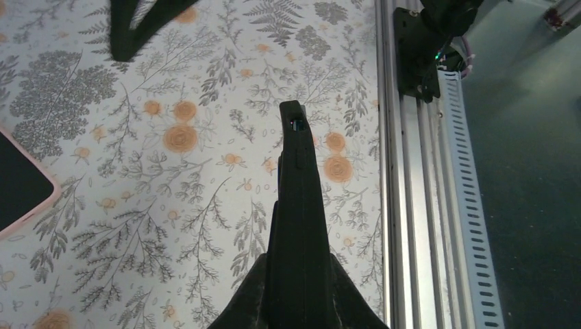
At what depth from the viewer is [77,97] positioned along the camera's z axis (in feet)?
1.166

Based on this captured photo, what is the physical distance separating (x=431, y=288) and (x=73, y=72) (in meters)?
0.514

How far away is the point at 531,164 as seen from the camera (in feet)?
1.531

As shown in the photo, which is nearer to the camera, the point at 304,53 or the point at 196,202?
the point at 196,202

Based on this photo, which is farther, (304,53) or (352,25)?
(352,25)

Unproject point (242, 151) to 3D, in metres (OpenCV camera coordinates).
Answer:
(-0.061, -0.015, 0.374)

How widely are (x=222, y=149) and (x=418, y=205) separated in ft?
0.874

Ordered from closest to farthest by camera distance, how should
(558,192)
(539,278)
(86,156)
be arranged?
(86,156) < (539,278) < (558,192)

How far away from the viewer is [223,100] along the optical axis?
1.307 ft

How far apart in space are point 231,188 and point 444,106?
36.4 cm

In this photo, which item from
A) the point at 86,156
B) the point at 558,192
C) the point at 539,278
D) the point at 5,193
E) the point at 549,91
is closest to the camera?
the point at 5,193

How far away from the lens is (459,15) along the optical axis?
392 mm

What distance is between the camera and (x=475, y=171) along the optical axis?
1.433 ft

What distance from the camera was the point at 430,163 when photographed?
16.80 inches

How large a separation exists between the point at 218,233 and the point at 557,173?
530mm

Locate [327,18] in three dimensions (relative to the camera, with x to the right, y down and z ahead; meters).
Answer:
(0.061, -0.251, 0.511)

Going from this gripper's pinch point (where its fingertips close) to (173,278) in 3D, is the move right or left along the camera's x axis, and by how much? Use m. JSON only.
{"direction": "left", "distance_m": 0.122}

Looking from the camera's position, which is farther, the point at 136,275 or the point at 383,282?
the point at 383,282

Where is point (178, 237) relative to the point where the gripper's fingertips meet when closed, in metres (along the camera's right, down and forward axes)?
(-0.123, 0.044, 0.221)

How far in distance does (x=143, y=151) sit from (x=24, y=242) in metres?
0.139

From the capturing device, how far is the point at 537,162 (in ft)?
1.544

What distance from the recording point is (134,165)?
0.337 m

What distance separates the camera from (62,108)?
0.346 meters

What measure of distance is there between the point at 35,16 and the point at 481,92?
0.684 m

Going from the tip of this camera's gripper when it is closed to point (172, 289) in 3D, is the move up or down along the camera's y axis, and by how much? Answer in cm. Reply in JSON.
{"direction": "down", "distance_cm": 9.2}

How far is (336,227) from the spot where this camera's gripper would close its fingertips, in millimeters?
273

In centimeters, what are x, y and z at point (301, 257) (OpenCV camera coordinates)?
(0.2, 2.2, 7.0)
